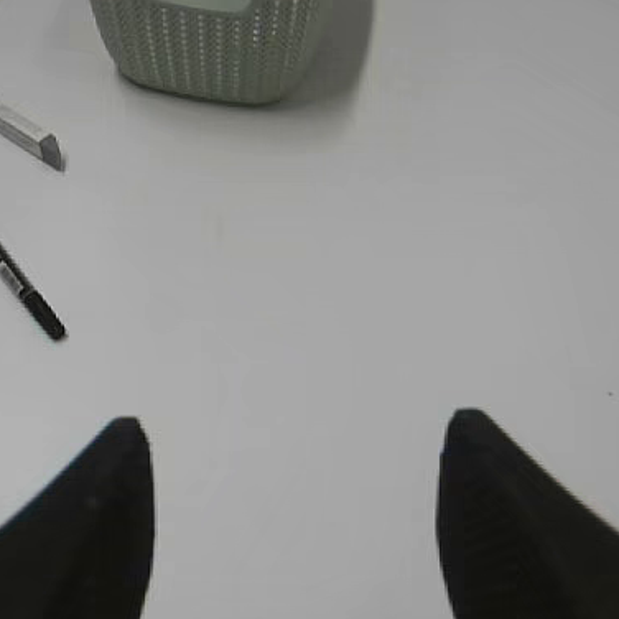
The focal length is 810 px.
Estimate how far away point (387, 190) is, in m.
0.48
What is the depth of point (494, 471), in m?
0.10
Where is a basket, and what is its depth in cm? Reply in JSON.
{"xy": [219, 20], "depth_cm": 45.1}
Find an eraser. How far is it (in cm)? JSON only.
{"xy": [7, 122], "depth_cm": 46.3}
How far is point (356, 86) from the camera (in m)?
0.53
